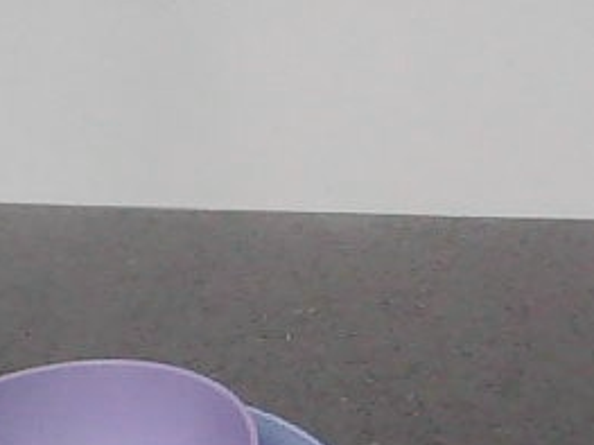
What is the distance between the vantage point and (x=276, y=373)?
54.9 centimetres

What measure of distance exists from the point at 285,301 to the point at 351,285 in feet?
0.133

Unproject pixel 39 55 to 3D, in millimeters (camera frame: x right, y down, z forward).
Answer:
(-164, -106, 743)

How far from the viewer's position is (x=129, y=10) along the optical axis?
2.365 feet

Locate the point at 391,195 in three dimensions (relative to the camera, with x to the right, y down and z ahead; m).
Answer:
(0.063, -0.018, 0.734)

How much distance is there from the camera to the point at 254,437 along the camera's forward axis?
0.388 meters

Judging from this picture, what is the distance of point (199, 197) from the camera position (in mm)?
760

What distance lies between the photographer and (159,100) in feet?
2.426

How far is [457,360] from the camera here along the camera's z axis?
0.551 meters

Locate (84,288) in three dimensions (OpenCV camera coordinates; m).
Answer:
(-0.121, 0.038, 0.651)

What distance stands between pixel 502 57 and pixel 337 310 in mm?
199

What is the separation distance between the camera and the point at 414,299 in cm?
61.7

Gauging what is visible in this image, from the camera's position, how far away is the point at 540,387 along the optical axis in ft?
1.714

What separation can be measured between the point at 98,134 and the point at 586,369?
14.71 inches

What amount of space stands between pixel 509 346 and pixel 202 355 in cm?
15.7

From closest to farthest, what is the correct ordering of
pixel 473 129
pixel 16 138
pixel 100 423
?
1. pixel 100 423
2. pixel 473 129
3. pixel 16 138

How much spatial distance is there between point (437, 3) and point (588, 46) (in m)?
0.095

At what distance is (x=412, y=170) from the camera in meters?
0.726

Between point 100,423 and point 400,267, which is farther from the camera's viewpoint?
point 400,267

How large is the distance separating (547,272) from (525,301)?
4.0 cm

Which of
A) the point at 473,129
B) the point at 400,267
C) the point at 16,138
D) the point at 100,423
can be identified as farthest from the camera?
the point at 16,138

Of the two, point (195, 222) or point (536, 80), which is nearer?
point (536, 80)
